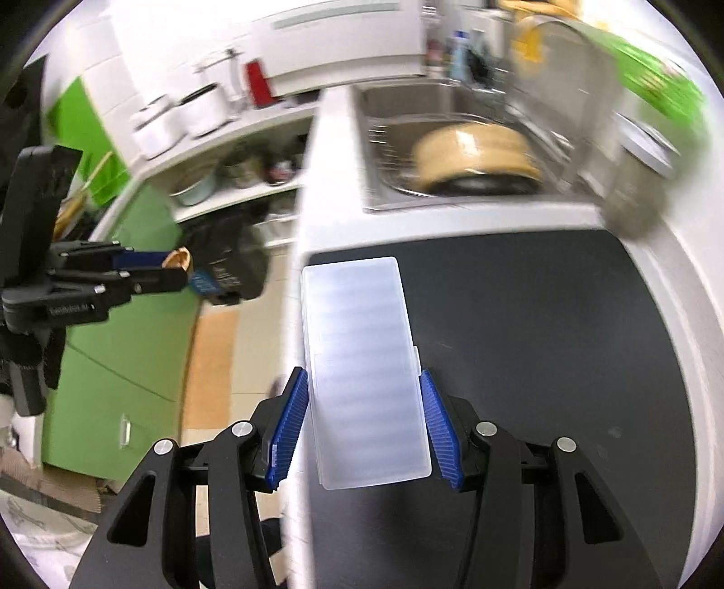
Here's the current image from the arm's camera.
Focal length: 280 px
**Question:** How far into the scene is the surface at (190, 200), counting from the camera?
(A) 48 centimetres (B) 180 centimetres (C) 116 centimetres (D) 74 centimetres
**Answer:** C

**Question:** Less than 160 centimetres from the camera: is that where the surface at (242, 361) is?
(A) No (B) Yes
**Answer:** B

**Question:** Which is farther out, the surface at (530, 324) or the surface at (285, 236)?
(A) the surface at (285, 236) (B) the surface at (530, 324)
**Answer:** A

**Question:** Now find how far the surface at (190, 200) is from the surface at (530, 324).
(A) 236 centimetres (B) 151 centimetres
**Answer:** B

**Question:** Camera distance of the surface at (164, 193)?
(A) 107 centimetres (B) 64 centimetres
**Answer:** A

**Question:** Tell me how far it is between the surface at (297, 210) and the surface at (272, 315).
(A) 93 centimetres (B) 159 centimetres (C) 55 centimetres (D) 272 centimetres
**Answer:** C

